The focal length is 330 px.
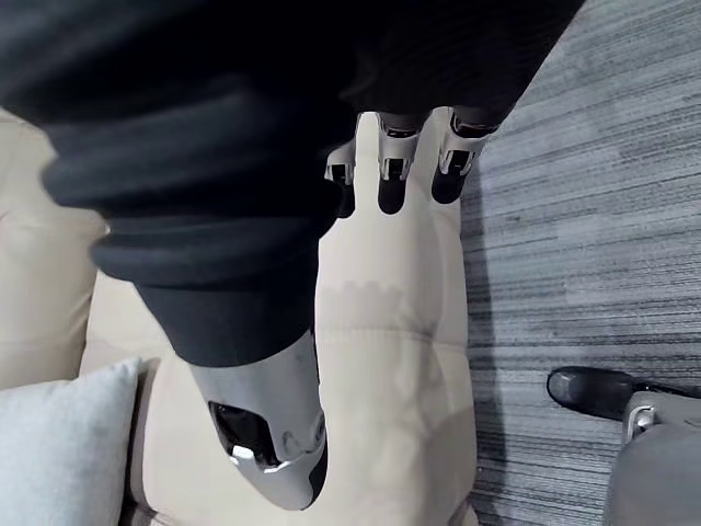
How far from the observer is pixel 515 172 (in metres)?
0.665

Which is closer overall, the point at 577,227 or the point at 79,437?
the point at 79,437

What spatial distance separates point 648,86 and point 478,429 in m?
0.688

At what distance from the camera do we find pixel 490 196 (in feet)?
2.227

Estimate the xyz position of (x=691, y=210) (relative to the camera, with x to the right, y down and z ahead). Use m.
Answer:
(0.549, -0.102, 0.507)

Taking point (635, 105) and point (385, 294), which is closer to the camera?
point (385, 294)

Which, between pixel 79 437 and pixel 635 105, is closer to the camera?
pixel 79 437

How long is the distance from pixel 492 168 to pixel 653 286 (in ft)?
1.141

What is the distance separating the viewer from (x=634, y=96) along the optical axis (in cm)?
58.8

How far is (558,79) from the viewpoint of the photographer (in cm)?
67.0

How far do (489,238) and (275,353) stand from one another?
2.211ft

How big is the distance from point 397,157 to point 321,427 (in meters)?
0.121

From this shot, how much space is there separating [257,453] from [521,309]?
0.627 meters

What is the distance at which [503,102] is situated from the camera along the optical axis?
0.079 m

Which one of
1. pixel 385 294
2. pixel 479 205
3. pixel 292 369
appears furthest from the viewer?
pixel 479 205

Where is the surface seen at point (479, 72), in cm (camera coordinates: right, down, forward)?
(2.7, -4.0, 6.4)

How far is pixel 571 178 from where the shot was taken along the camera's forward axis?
609 mm

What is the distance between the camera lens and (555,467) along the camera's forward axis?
1.720ft

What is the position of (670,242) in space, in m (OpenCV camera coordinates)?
(0.517, -0.052, 0.511)

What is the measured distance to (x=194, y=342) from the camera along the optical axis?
0.063 meters

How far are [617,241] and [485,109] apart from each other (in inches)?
24.68

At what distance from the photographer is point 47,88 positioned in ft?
0.125

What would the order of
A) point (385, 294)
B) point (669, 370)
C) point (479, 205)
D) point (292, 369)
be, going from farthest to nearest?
point (479, 205) → point (669, 370) → point (385, 294) → point (292, 369)
